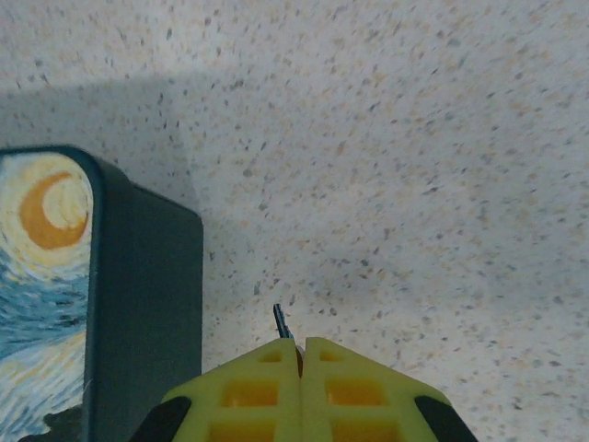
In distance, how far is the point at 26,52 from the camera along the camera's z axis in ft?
0.618

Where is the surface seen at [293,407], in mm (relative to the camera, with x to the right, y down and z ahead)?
(0, 31, 60)

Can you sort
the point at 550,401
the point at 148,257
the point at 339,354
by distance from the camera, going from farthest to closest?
1. the point at 550,401
2. the point at 148,257
3. the point at 339,354

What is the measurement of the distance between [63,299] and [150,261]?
0.094 feet

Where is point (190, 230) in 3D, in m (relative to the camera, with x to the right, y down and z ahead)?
(-0.043, 0.002, 0.147)

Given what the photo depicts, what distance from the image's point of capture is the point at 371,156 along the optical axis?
0.160 meters

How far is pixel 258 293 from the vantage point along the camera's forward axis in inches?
6.18

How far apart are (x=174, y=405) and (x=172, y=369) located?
7.1 cm

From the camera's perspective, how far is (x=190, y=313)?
0.143 m

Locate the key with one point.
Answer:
(280,321)

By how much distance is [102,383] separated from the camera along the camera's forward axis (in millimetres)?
87

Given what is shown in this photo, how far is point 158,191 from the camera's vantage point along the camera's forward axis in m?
0.169

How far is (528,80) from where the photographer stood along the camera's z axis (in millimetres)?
156

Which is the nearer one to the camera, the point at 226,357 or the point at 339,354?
the point at 339,354

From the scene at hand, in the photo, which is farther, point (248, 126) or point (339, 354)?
point (248, 126)

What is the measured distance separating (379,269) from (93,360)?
0.355 feet

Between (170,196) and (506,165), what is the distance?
5.89 inches

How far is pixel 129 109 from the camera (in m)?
0.177
